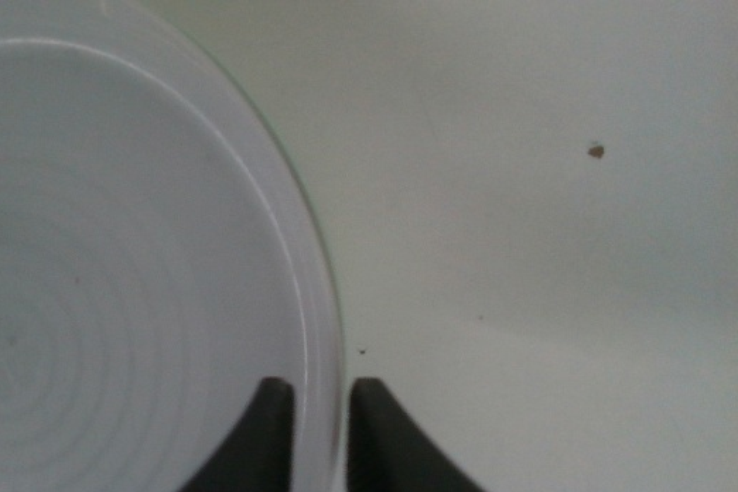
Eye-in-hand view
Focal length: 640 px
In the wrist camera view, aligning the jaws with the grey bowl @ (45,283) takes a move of 3 in to the left and 0 in up.
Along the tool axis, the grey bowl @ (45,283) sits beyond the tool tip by 2 in.
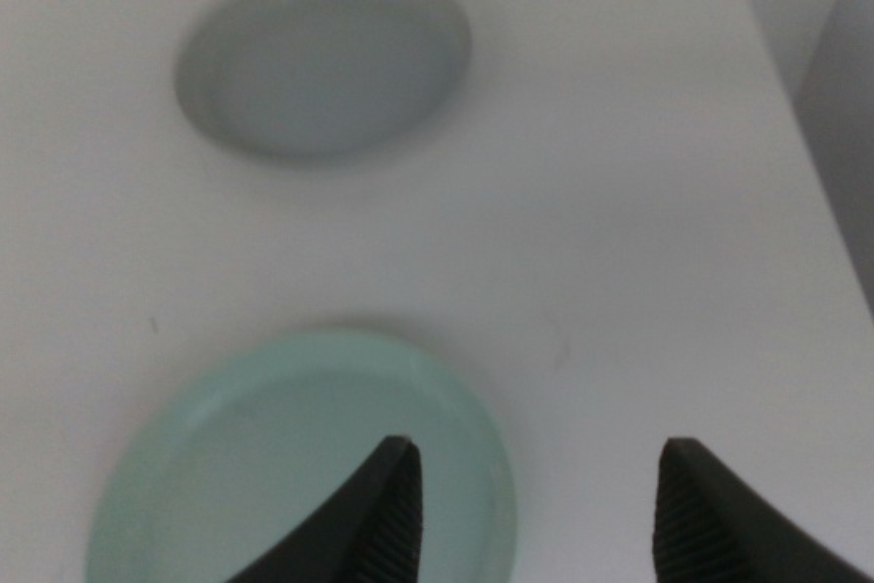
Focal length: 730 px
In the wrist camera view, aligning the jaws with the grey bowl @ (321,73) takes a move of 5 in to the left and 2 in up.
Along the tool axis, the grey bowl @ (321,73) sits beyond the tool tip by 15 in.
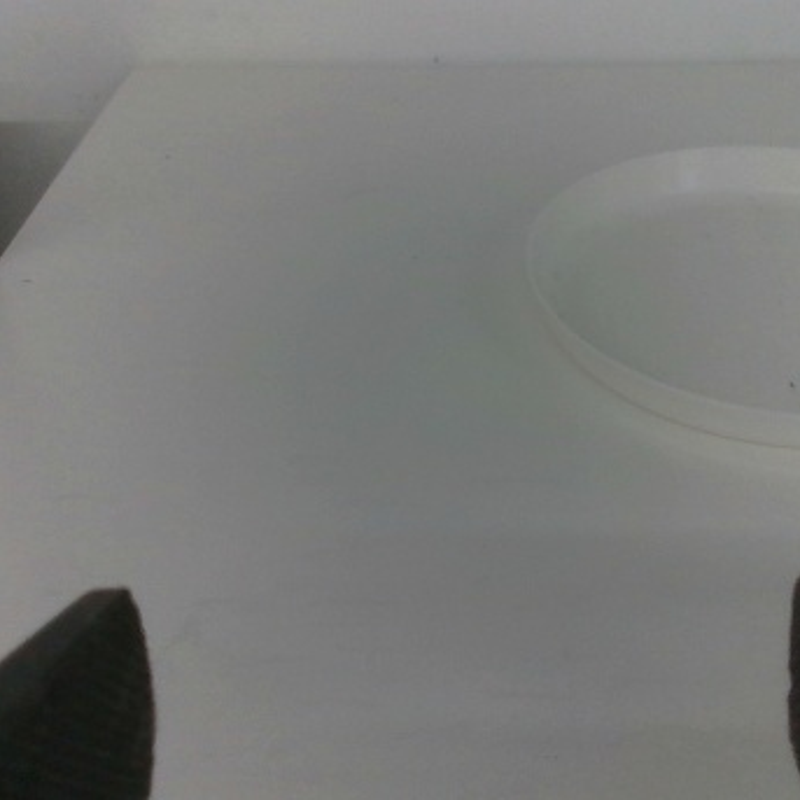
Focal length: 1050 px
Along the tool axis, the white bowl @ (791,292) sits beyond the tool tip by 11 in.
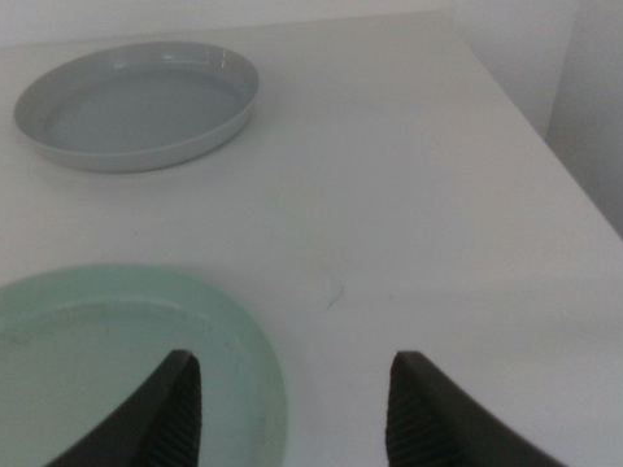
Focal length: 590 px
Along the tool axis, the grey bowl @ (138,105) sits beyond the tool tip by 15 in.
